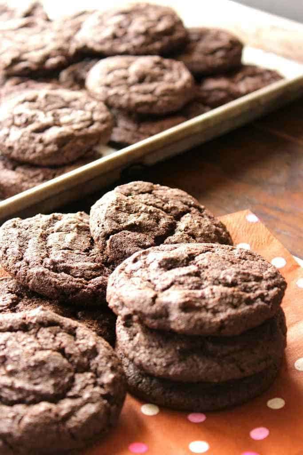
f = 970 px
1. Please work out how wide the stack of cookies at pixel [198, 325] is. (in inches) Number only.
3.1
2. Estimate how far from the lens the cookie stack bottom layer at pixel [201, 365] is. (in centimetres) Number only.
40.3
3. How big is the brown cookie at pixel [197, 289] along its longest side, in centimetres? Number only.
7.5
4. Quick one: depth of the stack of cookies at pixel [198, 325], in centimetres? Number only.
39.5
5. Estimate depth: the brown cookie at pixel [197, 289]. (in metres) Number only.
0.409
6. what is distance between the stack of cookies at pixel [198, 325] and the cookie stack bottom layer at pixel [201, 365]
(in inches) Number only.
0.7
